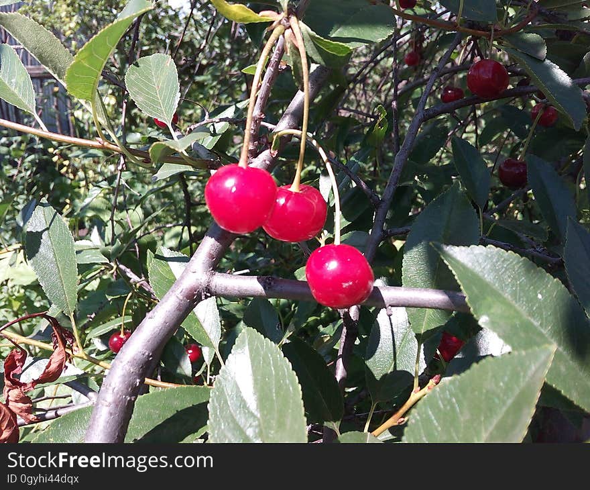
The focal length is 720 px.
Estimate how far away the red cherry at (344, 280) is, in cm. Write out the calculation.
Edges: (305, 275), (374, 275)
Physical size ~ 2.1 cm
Apparent size = 374 - 305 = 69 px
Depth = focal length * physical size / apparent size = 720 * 2.1 / 69 = 21.9 cm
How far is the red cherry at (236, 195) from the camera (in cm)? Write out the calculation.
Edges: (204, 194), (276, 194)
Physical size ~ 2.1 cm
Apparent size = 276 - 204 = 72 px
Depth = focal length * physical size / apparent size = 720 * 2.1 / 72 = 21.0 cm
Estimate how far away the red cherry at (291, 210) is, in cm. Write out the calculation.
Edges: (262, 226), (324, 225)
Physical size ~ 1.9 cm
Apparent size = sqrt((324 - 262)**2 + (226 - 225)**2) = 62 px
Depth = focal length * physical size / apparent size = 720 * 1.9 / 62 = 22.1 cm
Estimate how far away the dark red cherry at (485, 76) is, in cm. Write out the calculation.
Edges: (466, 79), (509, 79)
Physical size ~ 2.1 cm
Apparent size = 509 - 466 = 43 px
Depth = focal length * physical size / apparent size = 720 * 2.1 / 43 = 35.2 cm
